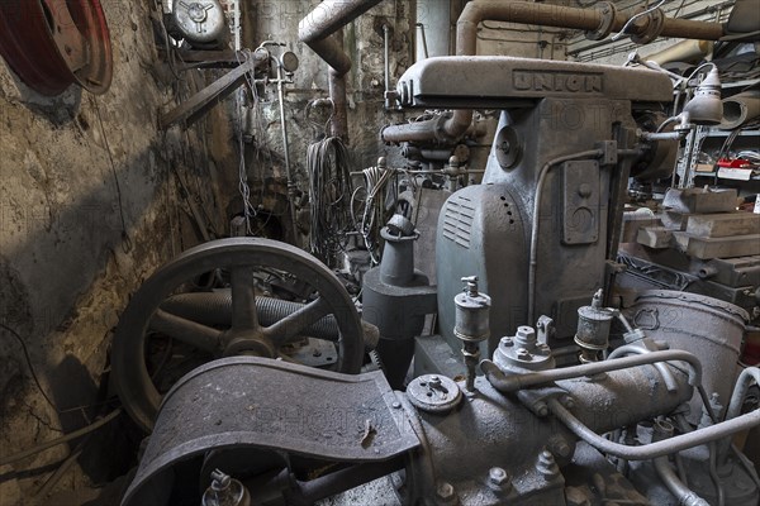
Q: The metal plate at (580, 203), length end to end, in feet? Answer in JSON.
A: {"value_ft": 0.9}
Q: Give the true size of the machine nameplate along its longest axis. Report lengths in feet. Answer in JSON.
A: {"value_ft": 1.0}
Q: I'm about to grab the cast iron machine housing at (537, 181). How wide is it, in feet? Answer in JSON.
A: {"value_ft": 2.7}
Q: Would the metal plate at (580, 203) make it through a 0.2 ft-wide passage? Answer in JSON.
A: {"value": false}
